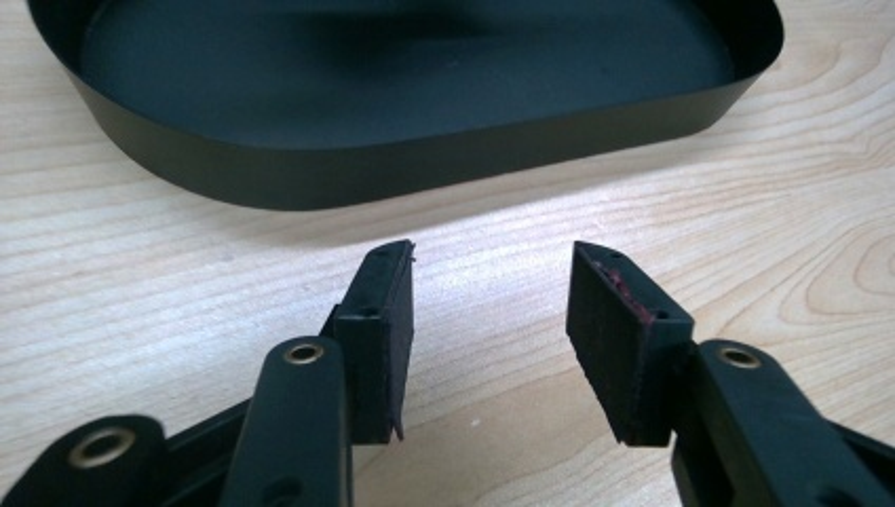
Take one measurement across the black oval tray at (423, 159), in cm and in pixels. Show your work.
Physical span ≈ 22.9 cm
Edges: (87, 105), (729, 105)
Apparent span = 729 - 87 = 642 px
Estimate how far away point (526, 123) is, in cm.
14.5
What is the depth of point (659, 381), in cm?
7.3
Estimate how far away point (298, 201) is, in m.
0.142
